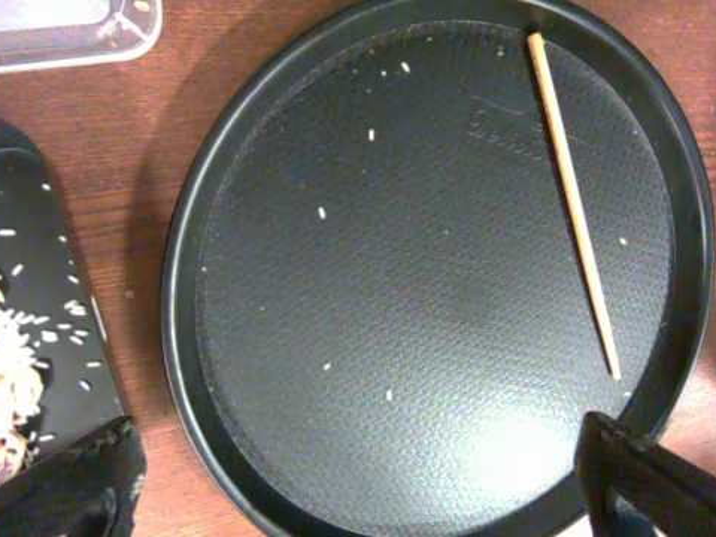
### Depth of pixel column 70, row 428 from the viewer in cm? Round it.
25

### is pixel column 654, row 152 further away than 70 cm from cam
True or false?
false

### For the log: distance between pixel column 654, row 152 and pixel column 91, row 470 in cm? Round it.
37

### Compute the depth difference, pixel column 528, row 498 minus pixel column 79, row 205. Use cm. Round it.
10

